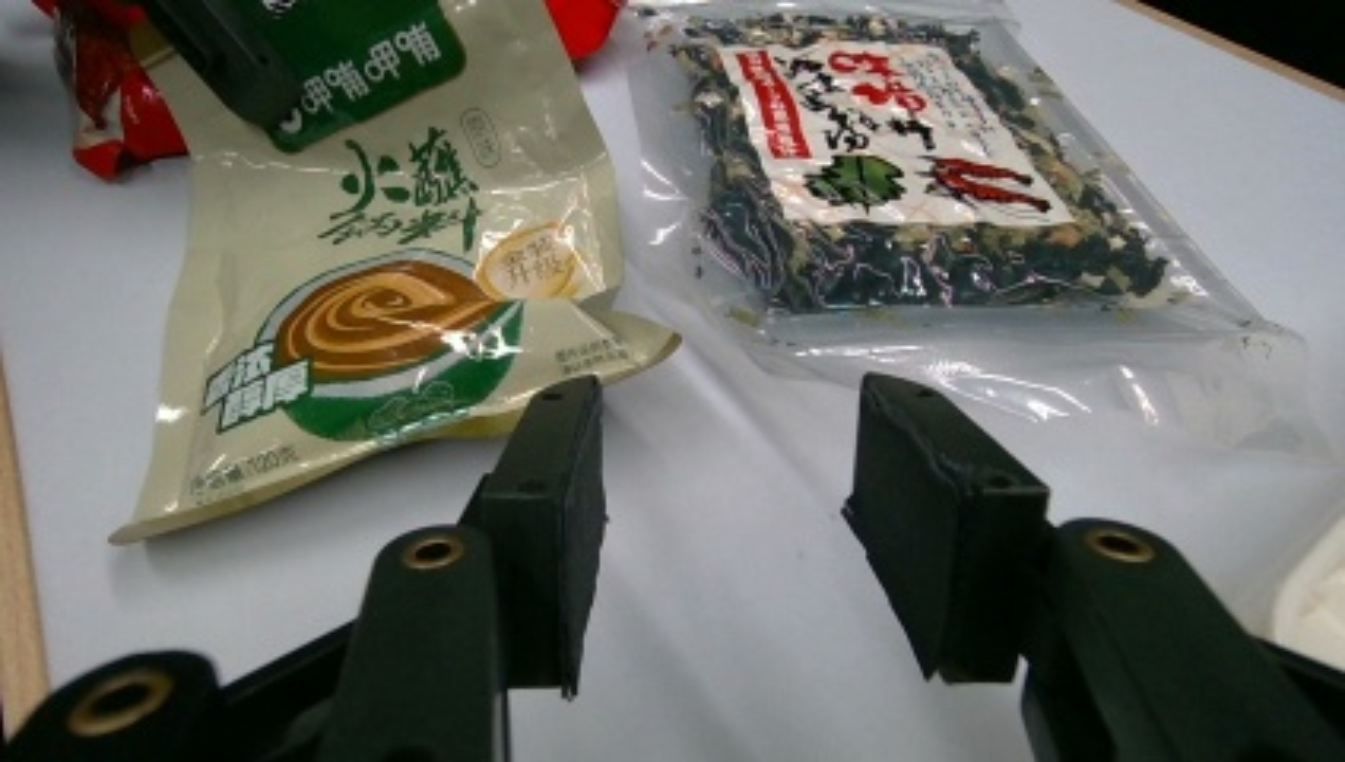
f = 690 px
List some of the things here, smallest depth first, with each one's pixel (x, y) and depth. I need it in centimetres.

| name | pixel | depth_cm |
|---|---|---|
| beige snack pouch | [426, 246] | 18.7 |
| clear plastic food bag | [845, 188] | 21.9 |
| red plastic package | [122, 119] | 22.4 |

